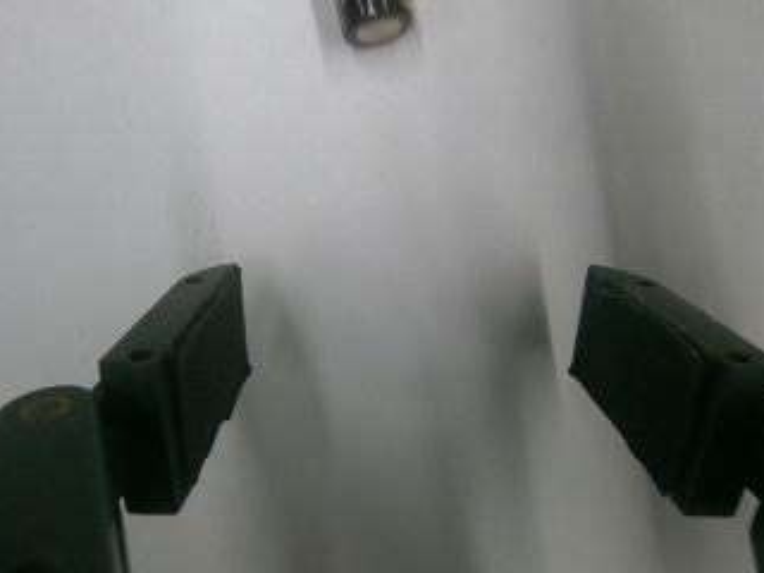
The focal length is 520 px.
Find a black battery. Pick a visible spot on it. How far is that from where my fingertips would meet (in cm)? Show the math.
Where the fingertips would meet: at (410, 316), depth ≈ 11.2 cm
Black battery: at (368, 27), depth ≈ 10.0 cm
Forward = object depth − fingertip depth = 10.0 − 11.2 = -1.2 cm
Right of the fingertips ≈ -0.9 cm
Down from the fingertips ≈ -5.7 cm
Total distance = √(forward² + right² + down²) = √((-1.2)² + (-0.9)² + (-5.7)²) = 5.9 cm
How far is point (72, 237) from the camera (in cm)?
10.8
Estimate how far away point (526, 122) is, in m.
0.11
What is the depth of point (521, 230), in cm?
11.4
